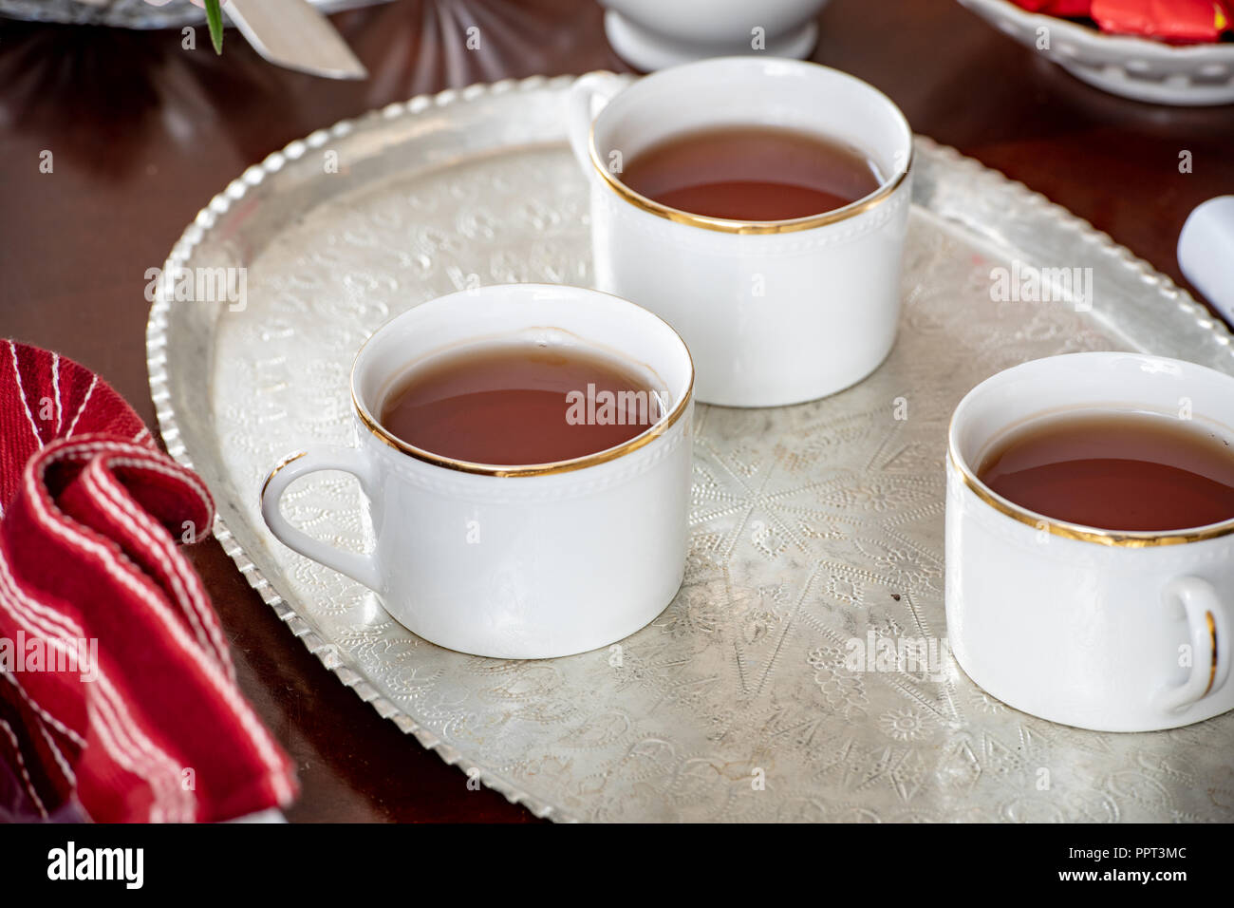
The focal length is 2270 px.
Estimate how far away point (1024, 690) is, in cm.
53.5
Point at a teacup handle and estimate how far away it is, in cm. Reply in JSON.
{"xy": [304, 539], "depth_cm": 56.2}
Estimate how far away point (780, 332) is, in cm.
63.2
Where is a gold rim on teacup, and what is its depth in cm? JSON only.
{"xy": [745, 226], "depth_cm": 61.2}
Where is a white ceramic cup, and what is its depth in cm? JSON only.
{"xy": [517, 514], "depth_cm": 53.2}
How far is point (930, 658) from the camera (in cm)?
55.8
